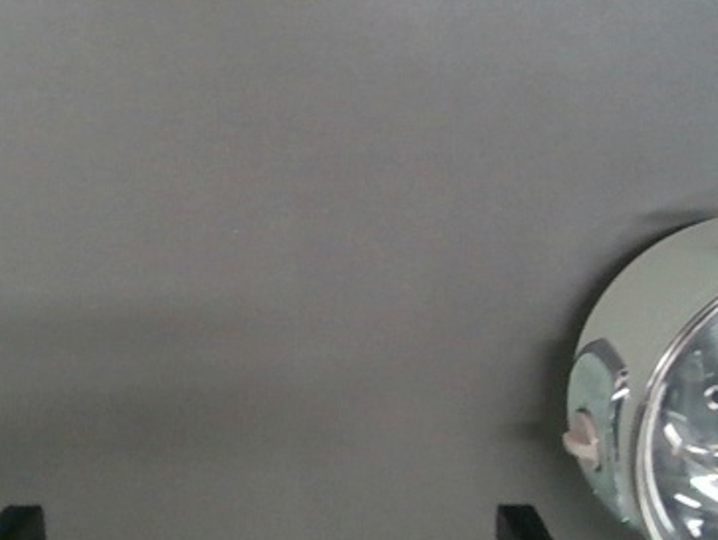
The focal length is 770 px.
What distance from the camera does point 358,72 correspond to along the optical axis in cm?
54.6

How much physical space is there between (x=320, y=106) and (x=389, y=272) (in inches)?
5.26

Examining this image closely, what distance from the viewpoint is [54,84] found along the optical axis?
53.7 cm

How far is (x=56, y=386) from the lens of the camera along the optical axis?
58.9 cm

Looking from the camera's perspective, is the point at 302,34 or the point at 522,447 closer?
the point at 302,34

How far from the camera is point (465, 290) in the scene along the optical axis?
58.6 cm

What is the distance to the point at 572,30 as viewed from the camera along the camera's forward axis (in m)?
0.546

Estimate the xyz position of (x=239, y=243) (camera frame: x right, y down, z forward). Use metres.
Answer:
(-0.090, -0.020, 0.570)

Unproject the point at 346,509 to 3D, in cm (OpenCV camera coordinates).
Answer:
(-1.1, 19.4, 62.4)

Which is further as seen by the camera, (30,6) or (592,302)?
(592,302)

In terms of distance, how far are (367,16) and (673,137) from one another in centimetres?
23.7

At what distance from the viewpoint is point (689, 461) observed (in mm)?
513

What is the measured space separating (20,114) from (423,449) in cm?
39.9

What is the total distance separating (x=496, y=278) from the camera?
58.5 cm

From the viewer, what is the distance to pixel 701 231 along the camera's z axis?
1.782ft

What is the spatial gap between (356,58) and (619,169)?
0.208 m

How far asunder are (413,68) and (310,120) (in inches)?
3.21

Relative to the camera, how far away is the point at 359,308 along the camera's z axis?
586 mm

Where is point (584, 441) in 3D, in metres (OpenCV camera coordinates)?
(0.150, 0.115, 0.525)

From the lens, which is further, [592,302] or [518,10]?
[592,302]

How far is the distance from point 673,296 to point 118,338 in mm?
395
